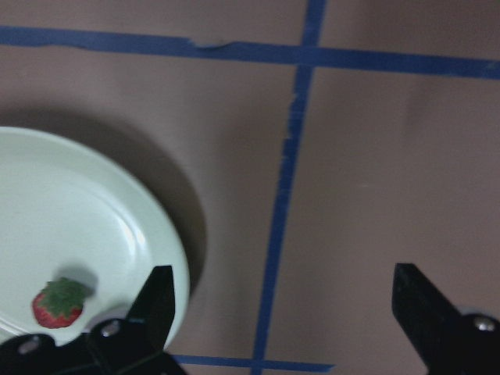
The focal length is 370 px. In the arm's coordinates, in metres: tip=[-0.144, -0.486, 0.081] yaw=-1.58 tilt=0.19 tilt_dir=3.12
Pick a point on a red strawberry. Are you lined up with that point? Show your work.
Red strawberry: at (58, 305)
Where the gripper would land: (276, 200)
Gap right in the image ≈ -0.143 m
Gap up in the image ≈ -0.062 m
Image right, in the arm's axes = (cos(yaw), sin(yaw)) = (cos(-1.58), sin(-1.58)) = (-0.009, -1.000)
Image up, in the arm's axes = (-sin(yaw), cos(yaw)) = (1.000, -0.009)
Move = gap right · image right + gap up · image up = -0.143 · (-0.009, -1.000) + (-0.062) · (1.000, -0.009) = (-0.061, 0.144) m
Target = tip + move = (-0.144, -0.486) + (-0.061, 0.144) = (-0.205, -0.342) m
Distance to move = √((-0.061)² + 0.144²) = 0.156 m
Lined up (within 0.02 m)? 0.156 ≥ 0.02, so no
